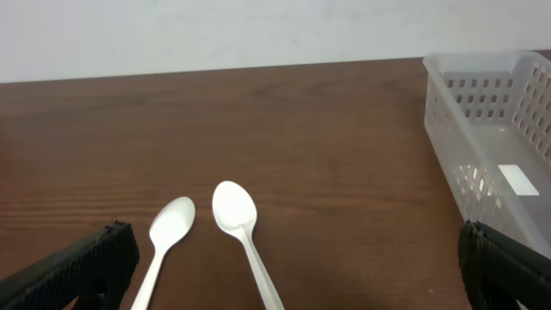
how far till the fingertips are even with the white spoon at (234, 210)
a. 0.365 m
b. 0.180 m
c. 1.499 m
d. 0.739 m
b
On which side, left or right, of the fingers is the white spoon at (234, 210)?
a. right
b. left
b
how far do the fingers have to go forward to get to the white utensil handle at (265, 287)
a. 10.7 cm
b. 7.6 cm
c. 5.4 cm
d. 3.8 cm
a
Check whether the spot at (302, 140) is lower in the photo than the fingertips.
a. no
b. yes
a
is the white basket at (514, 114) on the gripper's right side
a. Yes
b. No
a
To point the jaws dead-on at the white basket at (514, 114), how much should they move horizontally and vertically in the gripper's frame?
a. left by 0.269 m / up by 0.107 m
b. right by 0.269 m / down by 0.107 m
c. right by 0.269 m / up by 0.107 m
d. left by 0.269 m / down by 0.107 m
b
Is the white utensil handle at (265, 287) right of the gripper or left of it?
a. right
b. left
b
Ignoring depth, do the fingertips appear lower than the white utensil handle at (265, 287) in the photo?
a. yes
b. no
b
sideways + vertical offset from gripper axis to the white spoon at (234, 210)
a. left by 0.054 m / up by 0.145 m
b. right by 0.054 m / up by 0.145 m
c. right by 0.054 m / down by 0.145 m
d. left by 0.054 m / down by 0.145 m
d
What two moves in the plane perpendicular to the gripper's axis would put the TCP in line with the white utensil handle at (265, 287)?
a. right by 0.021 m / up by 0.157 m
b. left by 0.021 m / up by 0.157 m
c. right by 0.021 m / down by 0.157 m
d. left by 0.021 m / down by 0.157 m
d
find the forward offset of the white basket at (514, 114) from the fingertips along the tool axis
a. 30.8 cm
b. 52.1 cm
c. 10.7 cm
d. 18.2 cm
a
